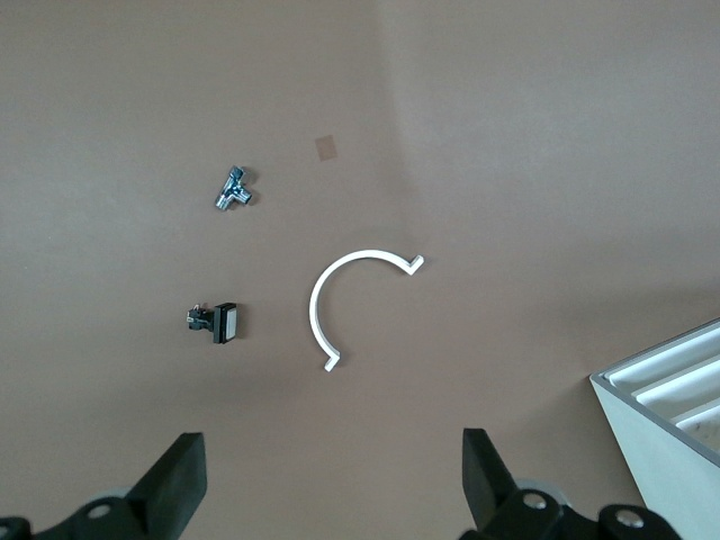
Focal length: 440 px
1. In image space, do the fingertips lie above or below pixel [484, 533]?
Above.
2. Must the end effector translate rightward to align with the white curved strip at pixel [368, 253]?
Yes
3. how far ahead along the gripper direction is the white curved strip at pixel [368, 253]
42.5 centimetres forward.
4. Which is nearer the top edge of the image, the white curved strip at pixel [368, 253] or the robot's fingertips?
The white curved strip at pixel [368, 253].
